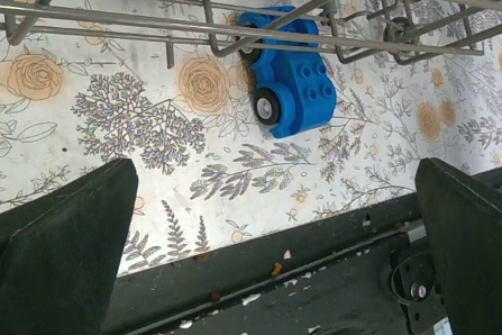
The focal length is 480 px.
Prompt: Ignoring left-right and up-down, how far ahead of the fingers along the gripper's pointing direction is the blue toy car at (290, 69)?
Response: Estimated 0.152m.

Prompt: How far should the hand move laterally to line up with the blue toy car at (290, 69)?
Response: Roughly 0.005m right for the blue toy car at (290, 69).

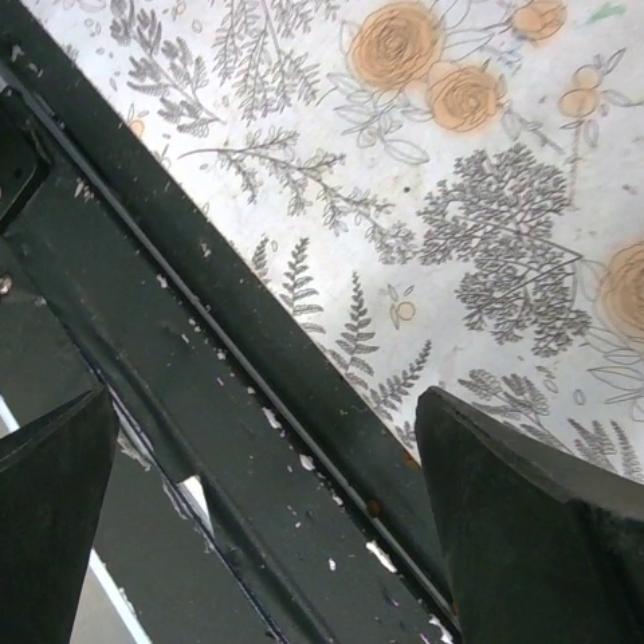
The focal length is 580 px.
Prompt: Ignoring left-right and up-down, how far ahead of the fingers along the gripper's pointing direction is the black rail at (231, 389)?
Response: Estimated 0.070m.

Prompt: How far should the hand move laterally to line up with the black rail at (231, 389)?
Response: Roughly 0.016m left for the black rail at (231, 389).

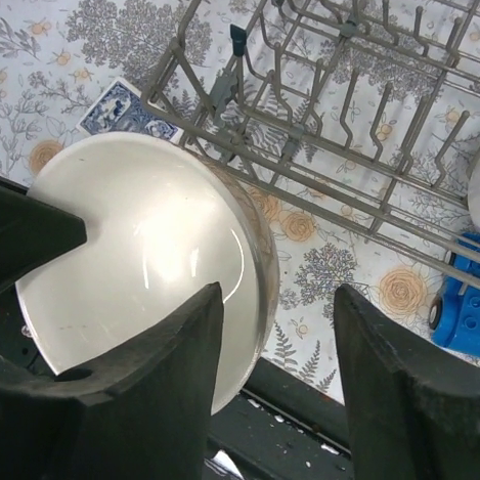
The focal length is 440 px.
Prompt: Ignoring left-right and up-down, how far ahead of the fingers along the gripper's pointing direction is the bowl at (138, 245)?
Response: Estimated 0.054m.

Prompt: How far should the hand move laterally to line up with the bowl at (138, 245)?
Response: Roughly 0.068m left for the bowl at (138, 245).

